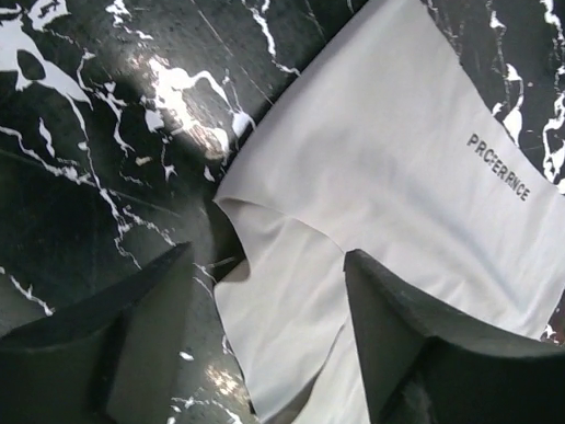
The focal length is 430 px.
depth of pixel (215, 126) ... 16.5 cm
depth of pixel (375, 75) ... 19.2 cm
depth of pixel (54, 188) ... 14.6 cm
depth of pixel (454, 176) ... 24.0 cm
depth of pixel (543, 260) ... 32.1 cm
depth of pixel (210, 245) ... 18.3 cm
